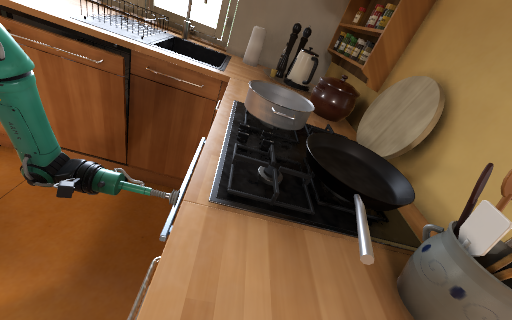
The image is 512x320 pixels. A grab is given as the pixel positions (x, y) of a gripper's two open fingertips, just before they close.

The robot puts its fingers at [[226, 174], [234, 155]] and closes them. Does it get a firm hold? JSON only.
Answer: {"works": false, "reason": "off_balance"}

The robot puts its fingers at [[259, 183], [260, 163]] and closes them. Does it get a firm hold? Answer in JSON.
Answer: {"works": true}

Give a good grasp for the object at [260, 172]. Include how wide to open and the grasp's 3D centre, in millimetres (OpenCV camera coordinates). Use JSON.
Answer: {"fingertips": [[260, 190], [283, 199]], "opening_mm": 53, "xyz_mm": [35, 76, 499]}

